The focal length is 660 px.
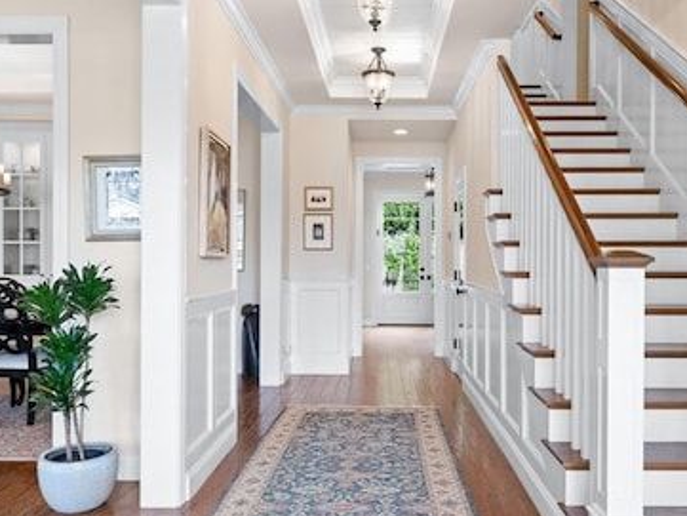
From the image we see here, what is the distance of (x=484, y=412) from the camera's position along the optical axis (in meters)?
4.73

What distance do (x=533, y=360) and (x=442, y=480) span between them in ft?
2.72

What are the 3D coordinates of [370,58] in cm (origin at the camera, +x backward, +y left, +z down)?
(-599, -25, -183)

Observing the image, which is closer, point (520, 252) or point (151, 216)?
point (151, 216)

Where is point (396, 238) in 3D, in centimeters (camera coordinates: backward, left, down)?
(-1247, -103, -36)

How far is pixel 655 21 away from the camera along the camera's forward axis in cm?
433

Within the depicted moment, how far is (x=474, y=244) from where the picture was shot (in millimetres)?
5566

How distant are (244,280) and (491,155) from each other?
3.40 metres

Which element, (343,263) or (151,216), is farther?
(343,263)

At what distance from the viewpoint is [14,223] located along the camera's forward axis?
7.29 m

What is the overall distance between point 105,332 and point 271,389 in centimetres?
270

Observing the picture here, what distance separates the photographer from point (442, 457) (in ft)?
12.8

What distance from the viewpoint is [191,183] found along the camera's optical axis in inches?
135

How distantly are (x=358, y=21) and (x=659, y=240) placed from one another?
2.81m

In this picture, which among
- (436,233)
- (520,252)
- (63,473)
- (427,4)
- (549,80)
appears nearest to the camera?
(63,473)

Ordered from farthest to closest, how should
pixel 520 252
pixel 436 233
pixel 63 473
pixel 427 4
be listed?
1. pixel 436 233
2. pixel 427 4
3. pixel 520 252
4. pixel 63 473

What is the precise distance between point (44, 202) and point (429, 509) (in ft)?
18.9

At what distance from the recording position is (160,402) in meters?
3.22

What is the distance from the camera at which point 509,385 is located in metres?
3.92

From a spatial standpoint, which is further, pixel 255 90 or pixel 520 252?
pixel 255 90

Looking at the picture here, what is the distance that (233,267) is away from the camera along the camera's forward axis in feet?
14.3

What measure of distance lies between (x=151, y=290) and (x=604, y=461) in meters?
2.14

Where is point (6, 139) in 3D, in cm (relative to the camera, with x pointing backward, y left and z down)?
(-728, 361, -127)
